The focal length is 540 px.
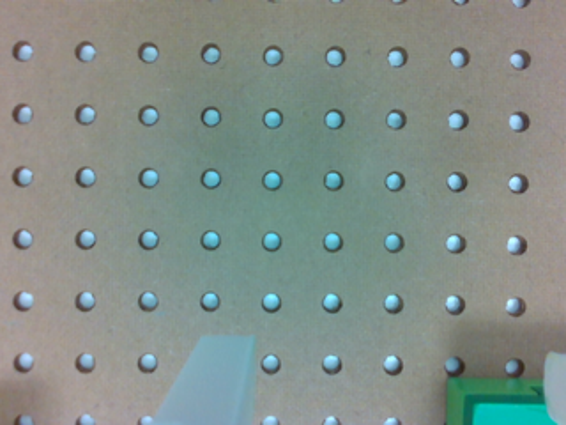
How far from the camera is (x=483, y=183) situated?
0.736 feet

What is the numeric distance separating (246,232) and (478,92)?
111mm

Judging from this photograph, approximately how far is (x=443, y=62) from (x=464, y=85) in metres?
0.013

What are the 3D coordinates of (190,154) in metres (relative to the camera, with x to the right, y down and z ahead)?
(-0.039, -0.023, 0.223)

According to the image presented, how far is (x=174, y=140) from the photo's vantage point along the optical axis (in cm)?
22.3

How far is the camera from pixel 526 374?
22.7cm

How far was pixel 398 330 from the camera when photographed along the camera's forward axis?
225 mm

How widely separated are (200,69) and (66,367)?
0.438 ft

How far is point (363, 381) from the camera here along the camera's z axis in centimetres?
22.5

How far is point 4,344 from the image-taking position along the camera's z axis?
8.80 inches

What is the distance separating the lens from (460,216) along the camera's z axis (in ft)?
0.736

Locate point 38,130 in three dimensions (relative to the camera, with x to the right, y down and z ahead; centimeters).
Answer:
(-10.0, -3.3, 22.2)

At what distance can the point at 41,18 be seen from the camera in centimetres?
22.1

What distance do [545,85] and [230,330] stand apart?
0.536 feet

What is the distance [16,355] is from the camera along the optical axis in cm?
22.4

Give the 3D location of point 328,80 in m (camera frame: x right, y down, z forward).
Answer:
(0.018, -0.053, 0.222)

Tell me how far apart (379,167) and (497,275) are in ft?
0.217

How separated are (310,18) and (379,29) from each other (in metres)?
0.028
